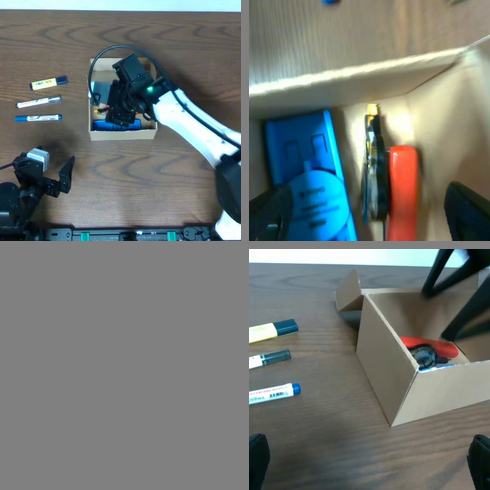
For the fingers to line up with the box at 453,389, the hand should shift nine centimetres to the right.
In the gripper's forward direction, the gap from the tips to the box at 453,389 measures thirteen centimetres.
